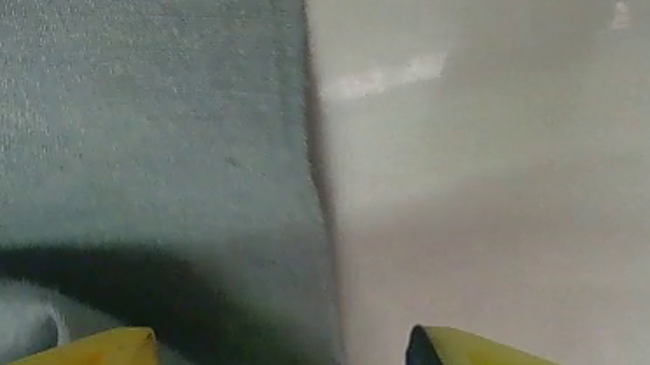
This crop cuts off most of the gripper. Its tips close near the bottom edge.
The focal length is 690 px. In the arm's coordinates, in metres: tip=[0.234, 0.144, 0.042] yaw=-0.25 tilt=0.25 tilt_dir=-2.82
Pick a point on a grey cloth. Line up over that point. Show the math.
Grey cloth: pixel (13, 39)
Spot straight below the gripper: (318, 232)
Gap right in the image ≈ -0.049 m
Gap up in the image ≈ 0.030 m
Image right, in the arm's axes = (cos(yaw), sin(yaw)) = (cos(-0.25), sin(-0.25)) = (0.969, -0.247)
Image up, in the arm's axes = (-sin(yaw), cos(yaw)) = (0.247, 0.969)
Move = gap right · image right + gap up · image up = -0.049 · (0.969, -0.247) + 0.030 · (0.247, 0.969) = (-0.040, 0.041) m
Goal = tip + move = (0.234, 0.144) + (-0.040, 0.041) = (0.194, 0.185) m
Length of the move = √((-0.040)² + 0.041²) = 0.057 m
Lined up already (within 0.02 m)? 0.057 ≥ 0.02, so no
